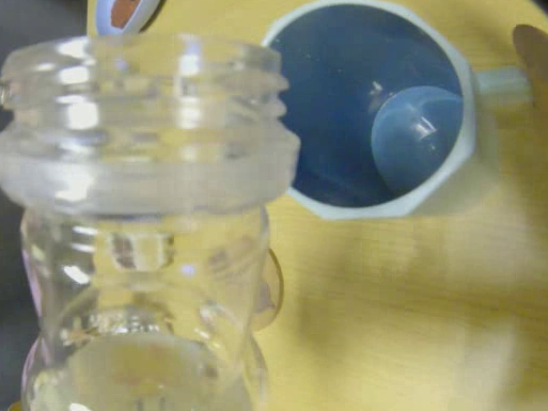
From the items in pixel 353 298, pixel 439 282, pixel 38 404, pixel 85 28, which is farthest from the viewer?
pixel 85 28

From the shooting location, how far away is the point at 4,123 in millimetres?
530

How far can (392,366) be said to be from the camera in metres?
0.19

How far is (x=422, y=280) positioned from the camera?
18.1 centimetres

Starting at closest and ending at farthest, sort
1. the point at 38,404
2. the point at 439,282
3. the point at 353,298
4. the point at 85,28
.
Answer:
the point at 38,404
the point at 439,282
the point at 353,298
the point at 85,28

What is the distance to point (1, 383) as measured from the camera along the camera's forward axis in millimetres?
492

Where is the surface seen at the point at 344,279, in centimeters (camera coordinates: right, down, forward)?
(4.7, 5.1, 21.9)

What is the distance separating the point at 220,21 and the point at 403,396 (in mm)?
362

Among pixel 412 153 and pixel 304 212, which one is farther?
pixel 304 212

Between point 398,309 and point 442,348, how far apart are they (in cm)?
3.9

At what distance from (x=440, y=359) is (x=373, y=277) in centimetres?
7.0

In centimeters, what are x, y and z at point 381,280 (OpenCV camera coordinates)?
(6.7, 4.6, 20.0)

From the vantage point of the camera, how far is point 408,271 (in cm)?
18.8

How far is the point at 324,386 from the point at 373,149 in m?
0.18

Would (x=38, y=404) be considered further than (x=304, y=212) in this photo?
No

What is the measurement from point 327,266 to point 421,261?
0.223 feet

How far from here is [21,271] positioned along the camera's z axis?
1.822 feet

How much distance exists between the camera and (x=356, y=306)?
0.21 meters

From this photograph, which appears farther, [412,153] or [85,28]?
[85,28]

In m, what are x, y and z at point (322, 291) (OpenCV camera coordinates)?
(0.035, 0.064, 0.231)

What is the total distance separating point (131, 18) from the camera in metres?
0.35

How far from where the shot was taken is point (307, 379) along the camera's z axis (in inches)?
9.17

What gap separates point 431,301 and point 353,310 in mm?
56
